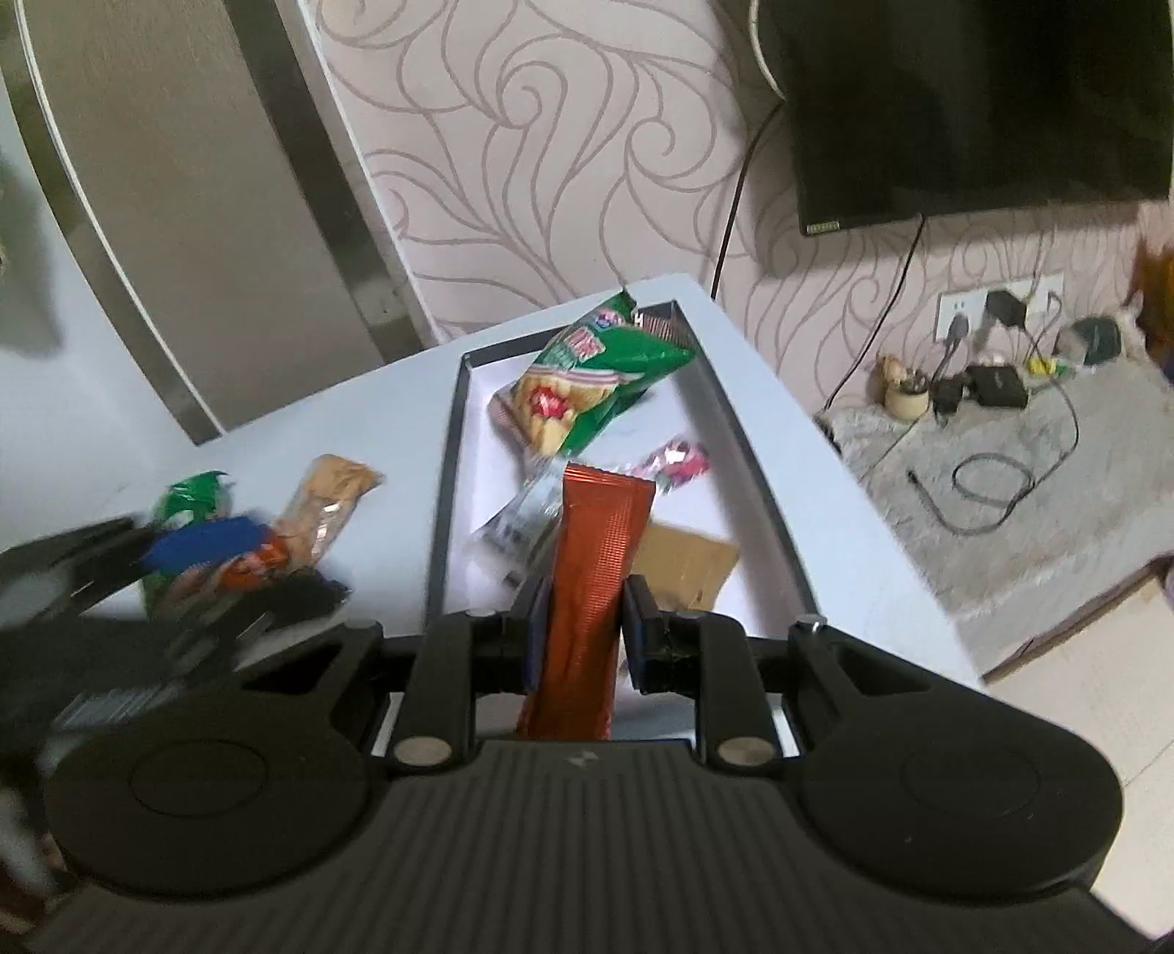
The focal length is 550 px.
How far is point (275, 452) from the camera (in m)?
0.468
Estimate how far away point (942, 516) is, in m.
0.639
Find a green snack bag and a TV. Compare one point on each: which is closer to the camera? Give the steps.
Green snack bag: at (601, 362), depth ~ 31.6 cm
TV: at (923, 107), depth ~ 43.0 cm
Comparison: 31.6 < 43.0
Answer: green snack bag
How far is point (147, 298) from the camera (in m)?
0.483
